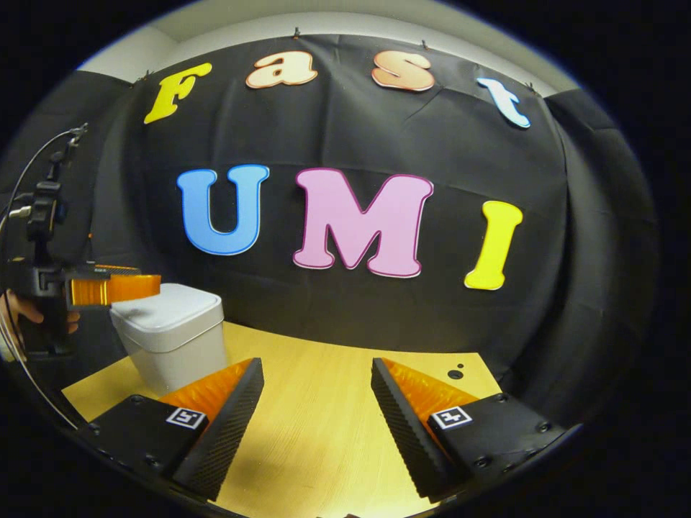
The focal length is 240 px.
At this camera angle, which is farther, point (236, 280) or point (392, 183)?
point (236, 280)

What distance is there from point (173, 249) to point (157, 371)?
1.778 feet

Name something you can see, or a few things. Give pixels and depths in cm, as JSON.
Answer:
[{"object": "black cloth wall", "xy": [350, 302], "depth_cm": 64.9}, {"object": "bare bench", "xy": [314, 432], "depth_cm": 36.4}, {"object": "bin", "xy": [170, 334], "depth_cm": 26.8}]

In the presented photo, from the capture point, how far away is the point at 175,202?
57.9 centimetres

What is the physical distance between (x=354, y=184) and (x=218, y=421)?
569 mm

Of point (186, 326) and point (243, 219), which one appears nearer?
point (186, 326)

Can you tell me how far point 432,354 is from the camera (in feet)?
2.29

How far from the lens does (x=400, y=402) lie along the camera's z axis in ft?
0.29

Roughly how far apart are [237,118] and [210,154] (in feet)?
0.48

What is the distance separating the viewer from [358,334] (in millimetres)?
687

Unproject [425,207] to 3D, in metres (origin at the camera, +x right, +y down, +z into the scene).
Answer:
(0.206, -0.146, 0.548)

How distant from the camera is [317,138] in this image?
522 mm

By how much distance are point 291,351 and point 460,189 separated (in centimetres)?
72.0

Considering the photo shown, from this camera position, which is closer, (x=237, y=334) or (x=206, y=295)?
(x=206, y=295)

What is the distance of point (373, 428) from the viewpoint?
38.6 cm

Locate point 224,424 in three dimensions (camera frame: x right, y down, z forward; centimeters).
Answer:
(-4.6, 7.7, 6.0)

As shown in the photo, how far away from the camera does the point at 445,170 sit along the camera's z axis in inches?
20.33

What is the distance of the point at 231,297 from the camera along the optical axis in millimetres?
684
